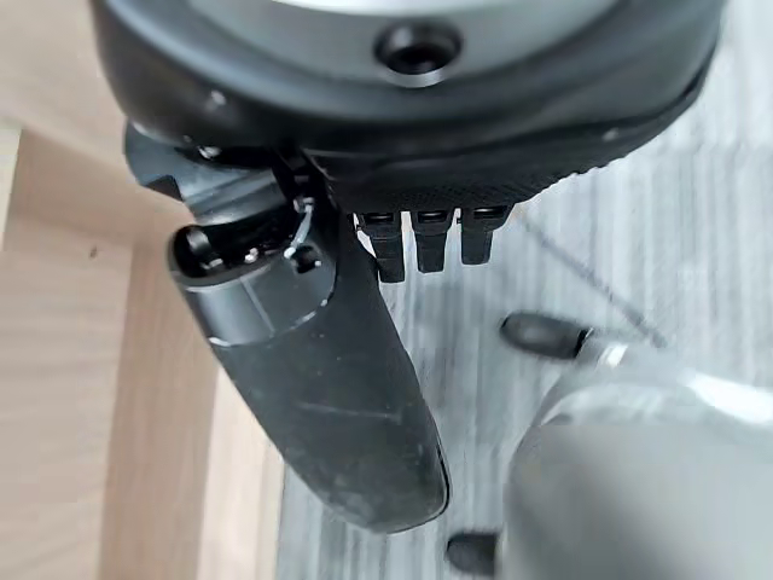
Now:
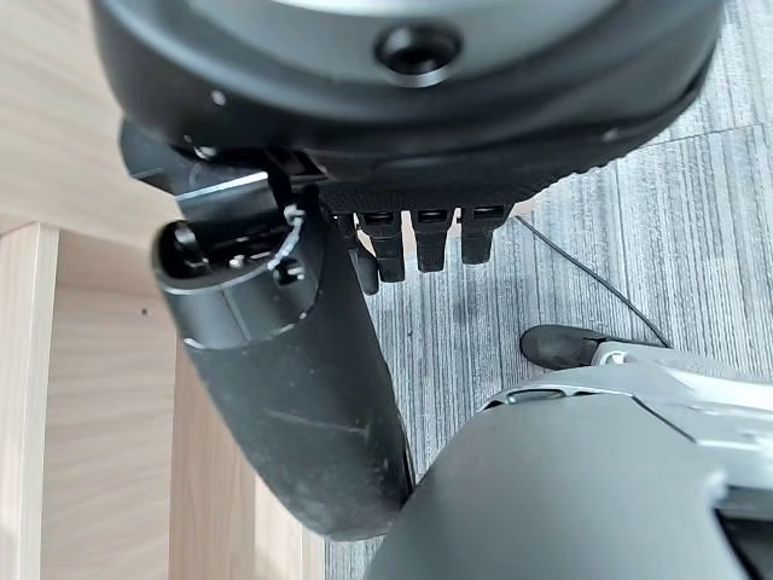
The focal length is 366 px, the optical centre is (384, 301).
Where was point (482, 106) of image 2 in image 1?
on the gripper
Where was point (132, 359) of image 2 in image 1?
[76, 304]
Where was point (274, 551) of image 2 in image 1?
[225, 523]
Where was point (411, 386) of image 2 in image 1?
hidden
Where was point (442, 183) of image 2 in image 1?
on the gripper
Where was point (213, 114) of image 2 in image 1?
on the gripper
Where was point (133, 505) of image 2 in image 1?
[63, 468]
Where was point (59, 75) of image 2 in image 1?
out of view
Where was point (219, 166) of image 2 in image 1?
on the gripper
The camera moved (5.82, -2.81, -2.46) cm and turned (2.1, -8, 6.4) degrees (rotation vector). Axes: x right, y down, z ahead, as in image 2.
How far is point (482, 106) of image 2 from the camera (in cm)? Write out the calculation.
Same point in image 1: it moves with the camera, so can't triangulate
Depth by eye ~ 4.9 cm
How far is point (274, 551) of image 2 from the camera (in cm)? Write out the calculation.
Same point in image 1: (225, 523)
Lens distortion: small
Corrected for the turn = (225, 523) rotated by (-2.1, 8, -6.4) degrees = (305, 545)
Disparity in x = 305 - 274 = 31 px
Pixels from centre = 305 - 384 = -79 px
Depth = (focal length * move right - pixels from centre * move ahead) / disparity = (366 * 5.82 - (-79) * (-2.46)) / 31 = (2130.12 - 194.34) / 31 = 1935.78 / 31 = 62.4 cm
